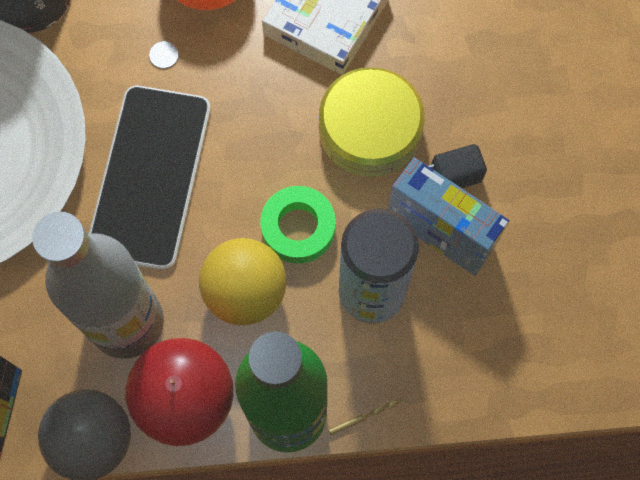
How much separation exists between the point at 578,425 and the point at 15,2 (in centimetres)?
55.5

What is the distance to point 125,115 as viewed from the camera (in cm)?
90.9

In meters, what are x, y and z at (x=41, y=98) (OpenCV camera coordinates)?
(-0.230, -0.117, 0.910)

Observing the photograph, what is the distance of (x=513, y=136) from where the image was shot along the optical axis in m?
0.911

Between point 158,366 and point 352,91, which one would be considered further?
point 352,91

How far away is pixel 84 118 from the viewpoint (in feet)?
2.925

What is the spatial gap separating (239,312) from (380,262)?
0.131 meters

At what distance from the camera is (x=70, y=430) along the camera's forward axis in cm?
77.7

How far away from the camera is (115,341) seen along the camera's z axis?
796 millimetres

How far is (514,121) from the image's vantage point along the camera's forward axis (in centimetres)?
91.5

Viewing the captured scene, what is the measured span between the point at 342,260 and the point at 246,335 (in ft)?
0.471

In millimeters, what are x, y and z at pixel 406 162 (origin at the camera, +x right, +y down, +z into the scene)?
(70, -63, 896)

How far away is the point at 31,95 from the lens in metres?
0.913

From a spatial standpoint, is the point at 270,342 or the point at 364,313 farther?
the point at 364,313

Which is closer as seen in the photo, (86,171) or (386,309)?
(386,309)

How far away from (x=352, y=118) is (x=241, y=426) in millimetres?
257

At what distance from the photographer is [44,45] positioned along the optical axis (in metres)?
0.910
